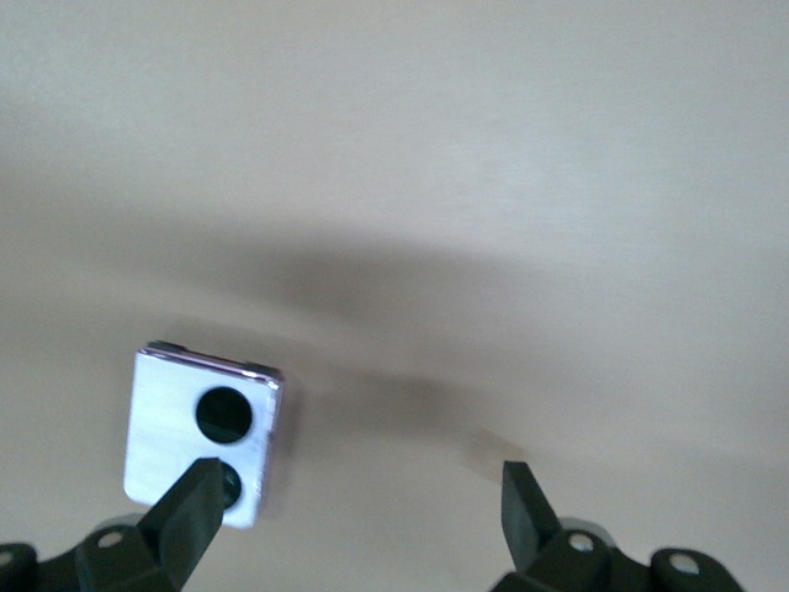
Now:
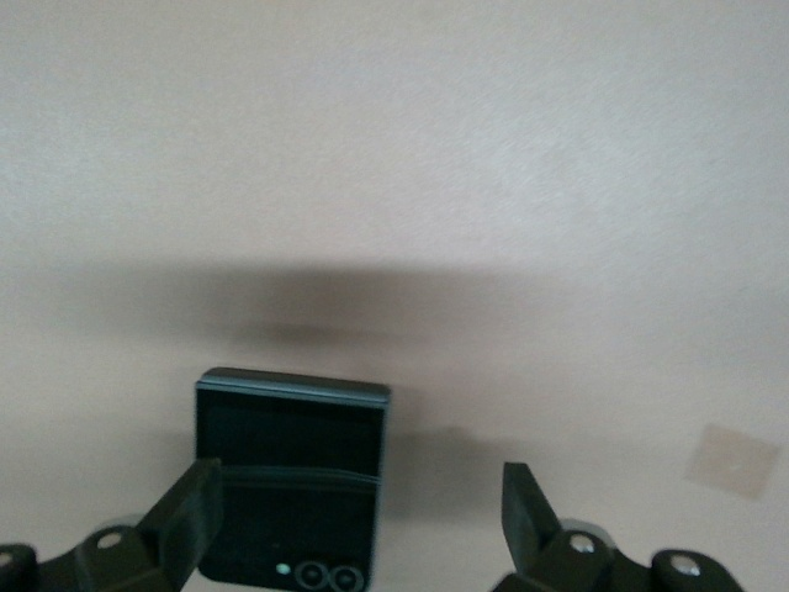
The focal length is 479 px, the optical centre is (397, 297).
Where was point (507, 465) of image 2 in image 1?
on the gripper
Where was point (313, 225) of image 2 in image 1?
[216, 229]
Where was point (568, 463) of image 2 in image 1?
[374, 436]
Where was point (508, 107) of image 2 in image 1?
[367, 170]
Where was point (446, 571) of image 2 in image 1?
[277, 498]
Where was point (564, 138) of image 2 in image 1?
[403, 200]
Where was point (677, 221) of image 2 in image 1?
[476, 275]
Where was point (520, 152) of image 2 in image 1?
[371, 204]
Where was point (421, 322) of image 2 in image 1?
[282, 314]
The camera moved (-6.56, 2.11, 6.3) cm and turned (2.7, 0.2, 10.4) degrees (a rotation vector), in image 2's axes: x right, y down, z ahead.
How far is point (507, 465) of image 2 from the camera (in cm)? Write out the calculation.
Same point in image 1: it moves with the camera, so can't triangulate
Depth ≈ 14.3 cm
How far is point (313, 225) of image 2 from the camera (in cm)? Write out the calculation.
Same point in image 1: (216, 229)
Lens distortion: small
Corrected for the turn = (216, 229) rotated by (-2.7, -0.2, -10.4) degrees = (208, 285)
Shift in x = 208 - 313 = -105 px
Pixels from centre = 208 - 397 = -189 px
Depth = (focal length * move right - pixels from centre * move ahead) / shift = (479 * (-6.56) - (-189) * 6.3) / (-105) = (-3142.24 - (-1190.7)) / (-105) = -1951.54 / (-105) = 18.6 cm
